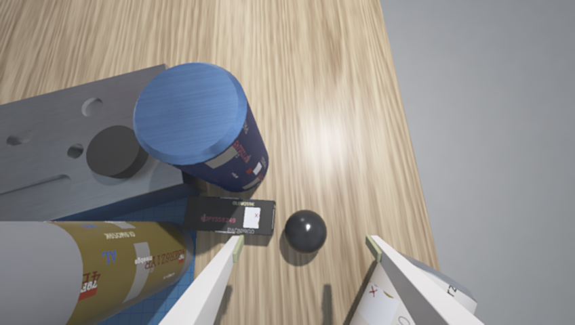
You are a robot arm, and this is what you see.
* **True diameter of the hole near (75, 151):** 1.5 cm
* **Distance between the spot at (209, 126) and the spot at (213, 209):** 11.0 cm
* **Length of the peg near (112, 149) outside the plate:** 1.2 cm
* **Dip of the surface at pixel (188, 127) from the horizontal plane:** 0°
